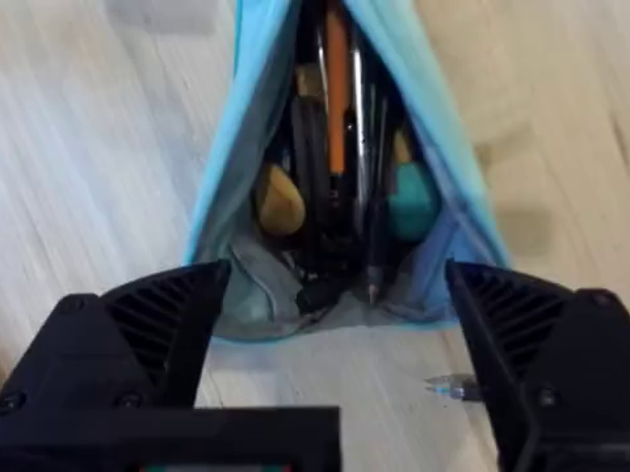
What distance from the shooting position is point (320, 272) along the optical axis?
0.833ft

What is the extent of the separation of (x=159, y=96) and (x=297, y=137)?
0.314 feet

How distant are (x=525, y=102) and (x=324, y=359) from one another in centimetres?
18.9

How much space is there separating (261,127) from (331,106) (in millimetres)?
35

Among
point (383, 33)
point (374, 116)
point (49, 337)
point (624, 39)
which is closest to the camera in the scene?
point (49, 337)

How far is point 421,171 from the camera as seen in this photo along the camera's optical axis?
0.772 ft

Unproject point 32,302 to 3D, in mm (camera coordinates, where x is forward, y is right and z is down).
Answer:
(301, -172, 40)

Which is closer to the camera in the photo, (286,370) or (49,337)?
(49,337)

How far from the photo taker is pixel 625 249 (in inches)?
10.60

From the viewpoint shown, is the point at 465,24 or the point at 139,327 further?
the point at 465,24

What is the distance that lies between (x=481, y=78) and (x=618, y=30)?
0.258 feet

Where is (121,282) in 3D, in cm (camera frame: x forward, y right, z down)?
(29.5, -11.6, 2.8)

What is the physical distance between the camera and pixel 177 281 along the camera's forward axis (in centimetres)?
16.2

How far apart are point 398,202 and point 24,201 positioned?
0.730 ft

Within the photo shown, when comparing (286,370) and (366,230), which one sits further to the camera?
(286,370)

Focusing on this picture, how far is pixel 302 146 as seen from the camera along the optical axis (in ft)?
0.790

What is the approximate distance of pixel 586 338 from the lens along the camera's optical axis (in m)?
0.121

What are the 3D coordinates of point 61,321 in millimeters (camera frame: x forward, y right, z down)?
(137, -71, 24)

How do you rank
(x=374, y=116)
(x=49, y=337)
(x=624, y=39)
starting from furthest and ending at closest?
1. (x=624, y=39)
2. (x=374, y=116)
3. (x=49, y=337)

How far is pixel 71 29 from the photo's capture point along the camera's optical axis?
0.918 feet

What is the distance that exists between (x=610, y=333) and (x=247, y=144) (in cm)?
16.2

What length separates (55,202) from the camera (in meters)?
0.292

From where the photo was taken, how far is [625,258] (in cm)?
27.0
